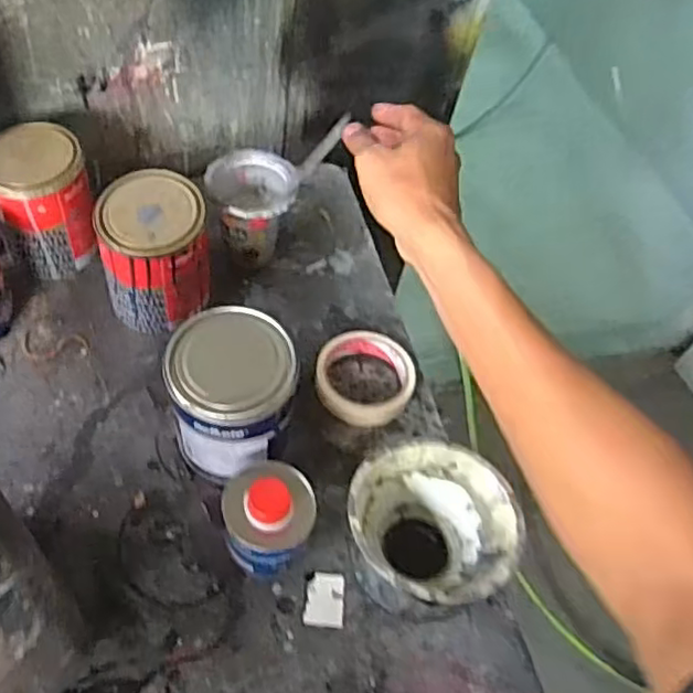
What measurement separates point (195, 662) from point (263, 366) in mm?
248

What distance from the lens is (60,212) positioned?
0.674 meters

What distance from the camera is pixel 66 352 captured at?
0.691 meters

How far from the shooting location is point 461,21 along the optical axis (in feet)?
2.804

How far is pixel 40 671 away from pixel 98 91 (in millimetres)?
612

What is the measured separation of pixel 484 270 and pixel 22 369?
1.566ft

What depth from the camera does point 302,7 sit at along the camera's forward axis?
77.5 cm

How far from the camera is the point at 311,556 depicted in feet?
2.032

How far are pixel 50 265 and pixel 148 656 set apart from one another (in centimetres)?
41.8

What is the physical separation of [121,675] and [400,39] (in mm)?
734

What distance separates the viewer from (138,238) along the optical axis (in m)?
0.631

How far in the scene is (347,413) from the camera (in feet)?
2.256

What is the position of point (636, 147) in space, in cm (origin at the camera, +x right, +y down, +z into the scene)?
(70.6, -52.0, 204.1)

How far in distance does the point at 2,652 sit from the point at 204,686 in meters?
0.218

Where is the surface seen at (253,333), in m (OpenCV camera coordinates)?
(-0.084, -0.011, 0.577)

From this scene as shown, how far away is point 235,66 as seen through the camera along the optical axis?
2.631 ft

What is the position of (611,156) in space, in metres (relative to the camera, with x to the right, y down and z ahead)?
(0.646, -0.499, 2.033)

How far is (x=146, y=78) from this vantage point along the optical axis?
0.770 m
